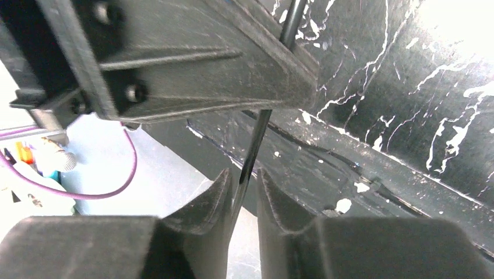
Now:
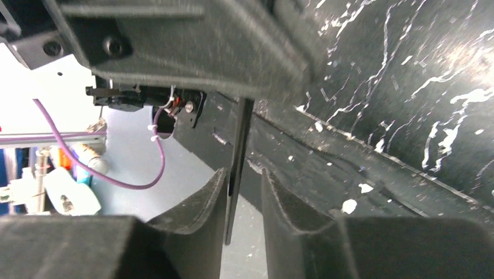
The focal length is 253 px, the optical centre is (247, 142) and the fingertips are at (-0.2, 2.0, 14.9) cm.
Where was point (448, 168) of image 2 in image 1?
[455, 169]
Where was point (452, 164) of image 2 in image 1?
[459, 166]
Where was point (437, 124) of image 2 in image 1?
[445, 120]
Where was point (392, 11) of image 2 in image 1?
out of view
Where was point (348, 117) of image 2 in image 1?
[341, 111]
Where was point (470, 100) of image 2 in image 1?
[487, 93]
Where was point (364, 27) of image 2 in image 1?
[360, 0]
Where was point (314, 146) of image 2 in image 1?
[303, 140]
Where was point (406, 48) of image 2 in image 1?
[412, 28]
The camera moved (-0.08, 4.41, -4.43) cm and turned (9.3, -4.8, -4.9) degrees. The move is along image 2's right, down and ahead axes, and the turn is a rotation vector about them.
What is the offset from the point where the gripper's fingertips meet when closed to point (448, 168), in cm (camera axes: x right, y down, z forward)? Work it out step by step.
In image 1: (455, 169)
Lens distortion: small
Without the rotation = (455, 169) rotated by (-9.3, 4.8, 4.9) degrees = (497, 237)
Disparity in y = 237 − 168 = 69 px
Pixels from centre = 237 − 142 = 95 px
Depth = (focal length × move down − pixels from centre × move ahead) / disparity = (253 × 4.41 − 95 × (-4.43)) / 69 = (1115.73 − (-420.85)) / 69 = 1536.58 / 69 = 22.3 cm
Right of the camera ≈ 18.1 cm
Down from the camera ≈ 2.3 cm
From the fingertips = (right, down, depth) − fingertips = (18.1, 2.3, 22.3) − (-0.2, 2.0, 14.9) = (18.3, 0.3, 7.4) cm
Between the fingers? no
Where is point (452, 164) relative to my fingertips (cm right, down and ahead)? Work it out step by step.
In image 1: (459, 166)
Lens distortion: small
Without the rotation = (459, 166) rotated by (-9.3, 4.8, 4.9) degrees = (502, 234)
Disparity in y = 234 − 164 = 70 px
Pixels from centre = 234 − 142 = 92 px
Depth = (focal length × move down − pixels from centre × move ahead) / disparity = (253 × 4.41 − 92 × (-4.43)) / 70 = (1115.73 − (-407.56)) / 70 = 1523.29 / 70 = 21.8 cm
Right of the camera ≈ 17.9 cm
Down from the camera ≈ 2.0 cm
From the fingertips = (right, down, depth) − fingertips = (17.9, 2.0, 21.8) − (-0.2, 2.0, 14.9) = (18.1, 0.0, 6.9) cm
Between the fingers? no
